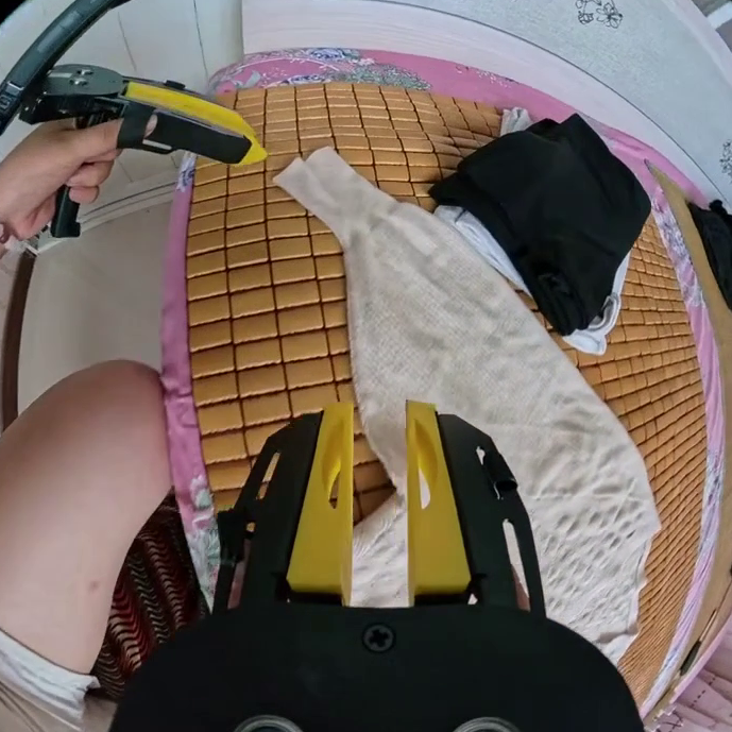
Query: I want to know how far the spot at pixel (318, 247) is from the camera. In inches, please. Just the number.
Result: 10.1
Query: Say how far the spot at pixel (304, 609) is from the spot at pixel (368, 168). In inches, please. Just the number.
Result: 13.7
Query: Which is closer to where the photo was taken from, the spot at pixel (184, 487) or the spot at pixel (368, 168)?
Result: spot at pixel (184, 487)
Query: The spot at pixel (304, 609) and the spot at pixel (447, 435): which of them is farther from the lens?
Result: spot at pixel (447, 435)
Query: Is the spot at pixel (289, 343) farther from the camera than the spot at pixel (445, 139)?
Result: No.
